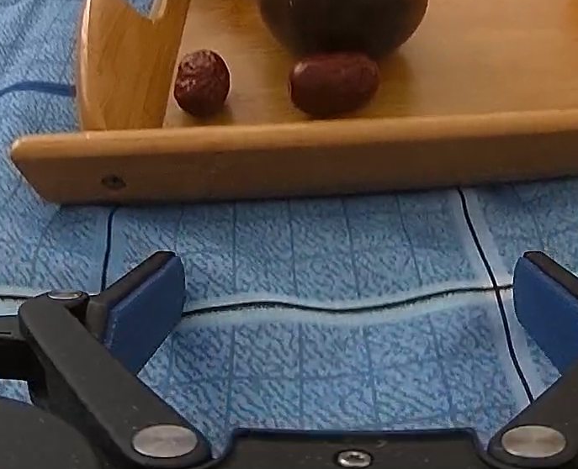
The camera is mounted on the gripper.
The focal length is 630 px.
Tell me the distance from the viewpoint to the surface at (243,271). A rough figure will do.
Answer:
173 millimeters
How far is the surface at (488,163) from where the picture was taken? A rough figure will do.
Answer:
184 millimeters
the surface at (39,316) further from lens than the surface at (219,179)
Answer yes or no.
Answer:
no
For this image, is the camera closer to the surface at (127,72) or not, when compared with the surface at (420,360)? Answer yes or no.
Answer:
no
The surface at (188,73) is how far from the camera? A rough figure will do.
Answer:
203 millimeters
